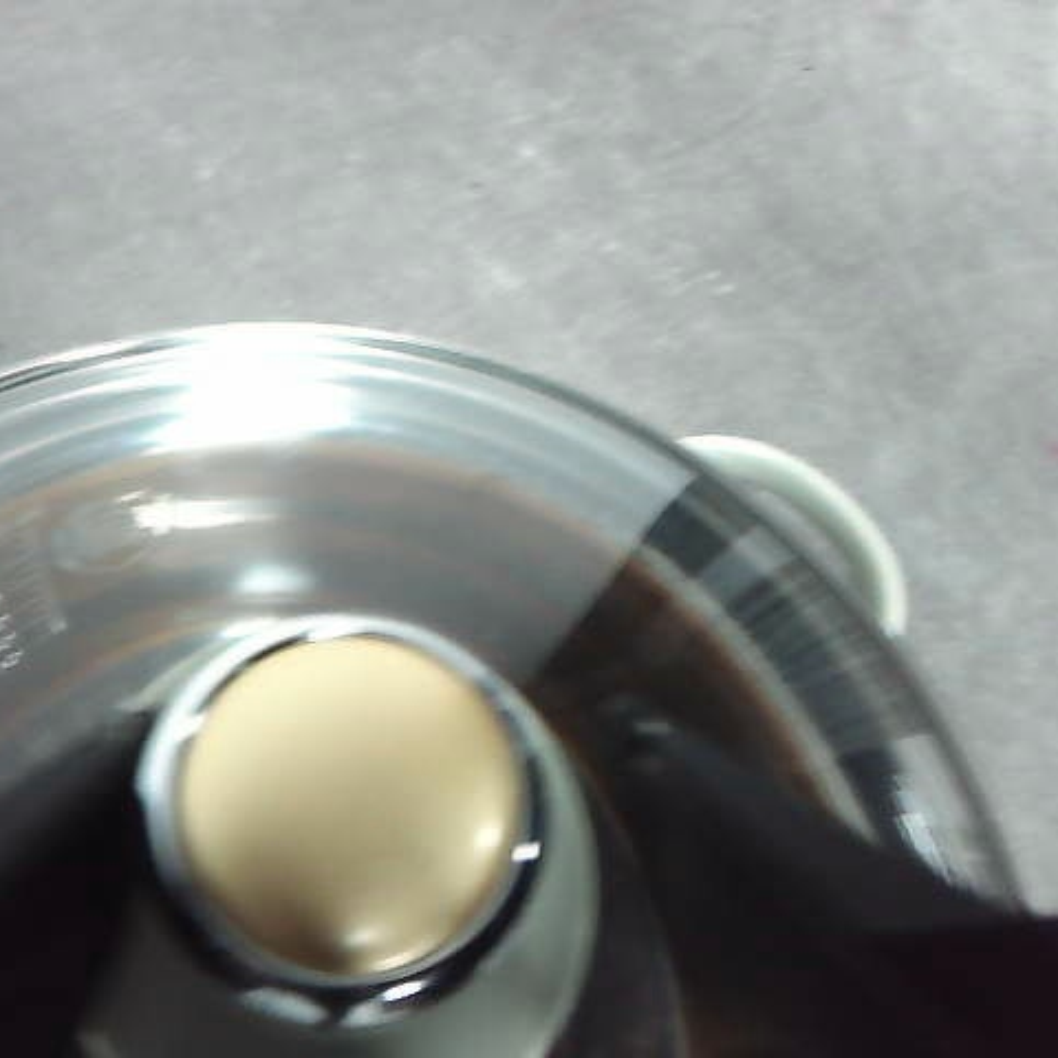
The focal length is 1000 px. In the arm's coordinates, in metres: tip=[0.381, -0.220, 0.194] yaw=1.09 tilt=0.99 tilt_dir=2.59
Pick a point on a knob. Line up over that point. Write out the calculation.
Knob: pixel (351, 801)
Spot straight below the gripper: (383, 732)
Gap right in the image ~ -0.005 m
Gap up in the image ~ -0.015 m
Image right, in the arm's axes = (cos(yaw), sin(yaw)) = (cos(1.09), sin(1.09)) = (0.462, 0.887)
Image up, in the arm's axes = (-sin(yaw), cos(yaw)) = (-0.887, 0.462)
Move = gap right * image right + gap up * image up = -0.005 * (0.462, 0.887) + (-0.015) * (-0.887, 0.462) = (0.011, -0.011) m
New position = tip + move = (0.381, -0.220) + (0.011, -0.011) = (0.392, -0.231) m
Distance to move = sqrt(0.011**2 + (-0.011)**2) = 0.016 m
Lined up already (within 0.02 m)? 0.016 < 0.02, so yes
